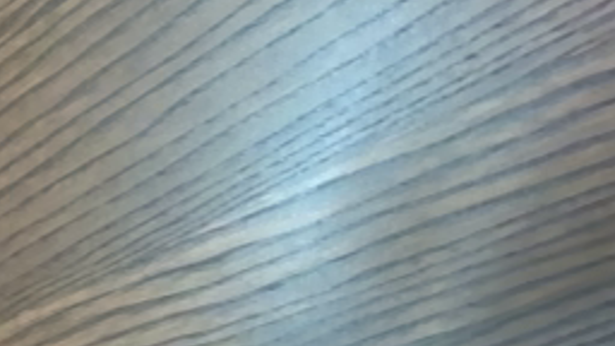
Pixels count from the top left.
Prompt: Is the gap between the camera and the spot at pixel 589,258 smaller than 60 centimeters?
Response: Yes.

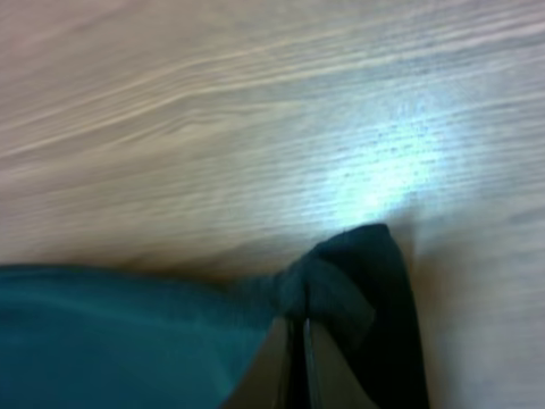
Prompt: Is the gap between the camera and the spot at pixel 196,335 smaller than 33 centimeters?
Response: Yes.

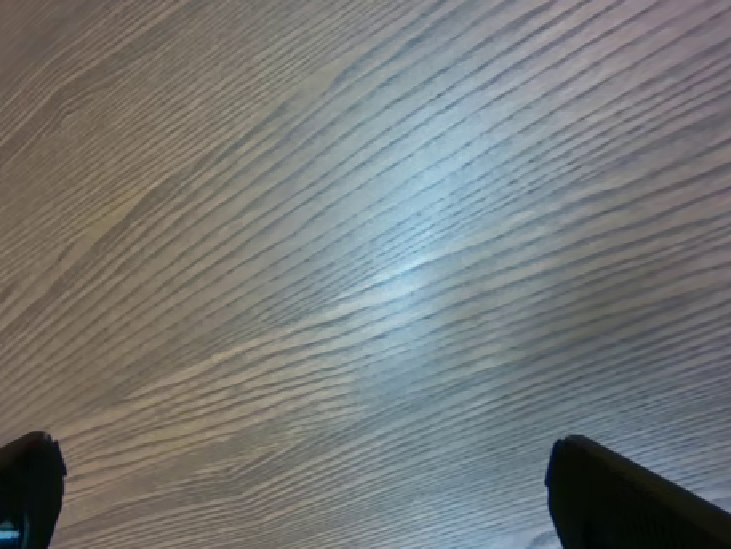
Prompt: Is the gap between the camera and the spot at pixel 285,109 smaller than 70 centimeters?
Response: Yes.

